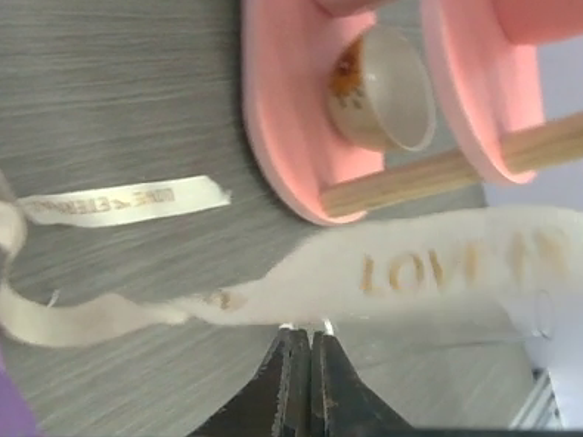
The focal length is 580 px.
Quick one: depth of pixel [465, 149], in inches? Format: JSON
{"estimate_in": 16}
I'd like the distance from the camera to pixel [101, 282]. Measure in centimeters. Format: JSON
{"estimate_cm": 37}
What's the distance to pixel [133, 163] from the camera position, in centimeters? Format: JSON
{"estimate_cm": 41}
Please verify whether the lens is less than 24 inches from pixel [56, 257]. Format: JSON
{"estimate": true}
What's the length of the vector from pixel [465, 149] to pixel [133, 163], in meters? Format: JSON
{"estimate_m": 0.23}
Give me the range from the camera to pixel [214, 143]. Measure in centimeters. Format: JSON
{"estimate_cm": 47}
